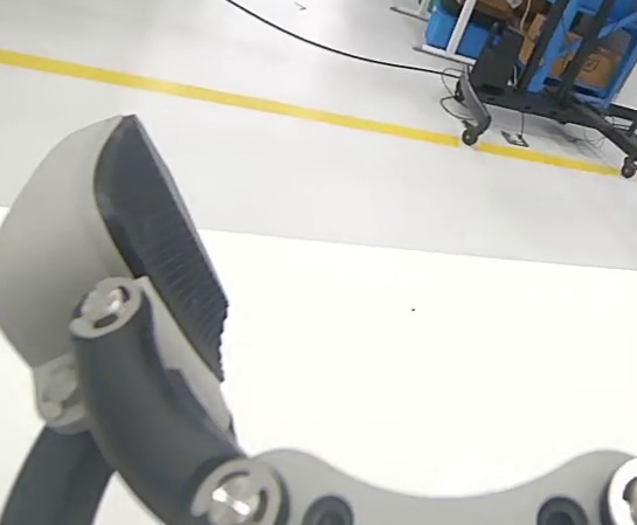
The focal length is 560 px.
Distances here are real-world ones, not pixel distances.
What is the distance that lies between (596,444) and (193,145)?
1.546m

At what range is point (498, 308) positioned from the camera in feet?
1.708

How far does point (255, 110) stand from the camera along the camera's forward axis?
2003mm

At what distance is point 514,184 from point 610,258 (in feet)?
1.547

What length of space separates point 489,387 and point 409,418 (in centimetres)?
7.8

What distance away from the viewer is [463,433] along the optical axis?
0.420 m

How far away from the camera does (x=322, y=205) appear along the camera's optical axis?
1.726 m

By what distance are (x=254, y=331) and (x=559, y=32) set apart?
2673mm

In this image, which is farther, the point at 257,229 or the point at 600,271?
the point at 257,229

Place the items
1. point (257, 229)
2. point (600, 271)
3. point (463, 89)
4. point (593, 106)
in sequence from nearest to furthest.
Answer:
1. point (600, 271)
2. point (257, 229)
3. point (463, 89)
4. point (593, 106)

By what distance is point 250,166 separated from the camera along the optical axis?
1.773 m

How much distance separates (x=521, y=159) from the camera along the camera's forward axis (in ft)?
7.582

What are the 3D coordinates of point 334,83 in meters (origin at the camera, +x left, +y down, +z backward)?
(-0.053, -0.746, -2.331)

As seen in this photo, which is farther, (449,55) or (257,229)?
(449,55)

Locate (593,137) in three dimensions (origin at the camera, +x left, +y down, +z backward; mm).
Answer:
(-1457, -639, -2743)

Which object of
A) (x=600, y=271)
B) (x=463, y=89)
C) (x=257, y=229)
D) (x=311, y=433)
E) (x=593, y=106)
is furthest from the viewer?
(x=593, y=106)

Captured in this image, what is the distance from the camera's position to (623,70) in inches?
110.28

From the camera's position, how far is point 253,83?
7.041 ft

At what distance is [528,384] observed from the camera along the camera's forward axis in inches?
18.39

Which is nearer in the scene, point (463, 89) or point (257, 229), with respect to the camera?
point (257, 229)

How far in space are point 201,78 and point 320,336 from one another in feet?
5.950

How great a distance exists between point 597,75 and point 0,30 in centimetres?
278.9

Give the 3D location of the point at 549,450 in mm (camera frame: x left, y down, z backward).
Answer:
(-172, 143, -427)
